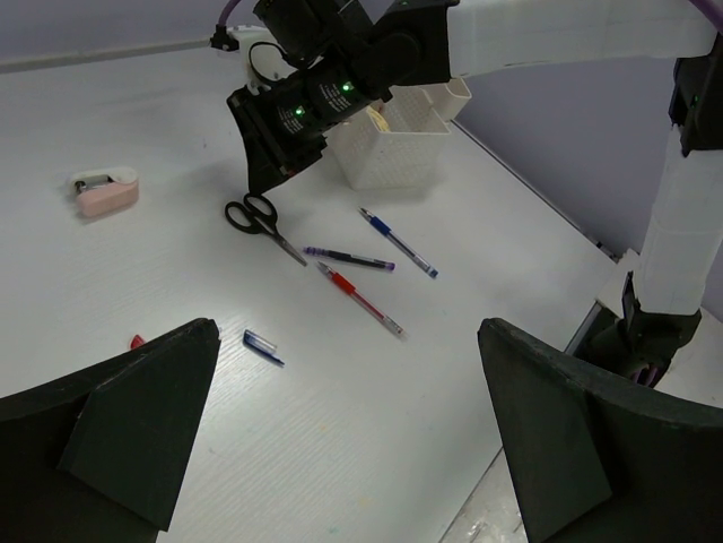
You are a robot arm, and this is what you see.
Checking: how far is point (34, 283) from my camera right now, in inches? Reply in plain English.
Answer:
The distance from the camera to point (34, 283) is 15.2 inches.
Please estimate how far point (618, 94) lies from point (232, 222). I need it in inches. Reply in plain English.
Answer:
Measured point to point, point (618, 94) and point (232, 222) are 24.6 inches apart.
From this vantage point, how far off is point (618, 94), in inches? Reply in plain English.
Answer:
Point (618, 94) is at a depth of 27.1 inches.
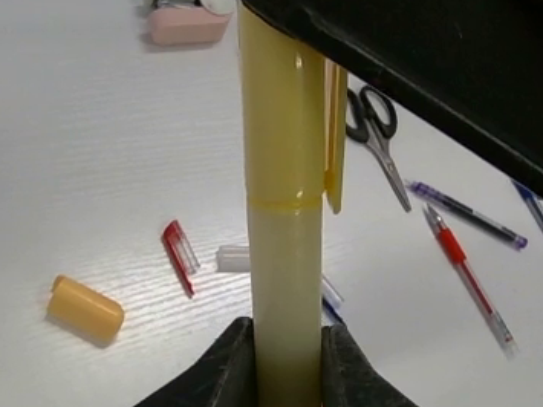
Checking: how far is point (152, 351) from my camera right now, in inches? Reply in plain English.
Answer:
The distance from the camera to point (152, 351) is 13.7 inches.
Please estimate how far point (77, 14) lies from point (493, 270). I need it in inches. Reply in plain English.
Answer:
Measured point to point, point (77, 14) and point (493, 270) are 14.4 inches apart.
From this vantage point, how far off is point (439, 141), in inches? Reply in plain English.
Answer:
Point (439, 141) is at a depth of 20.4 inches.
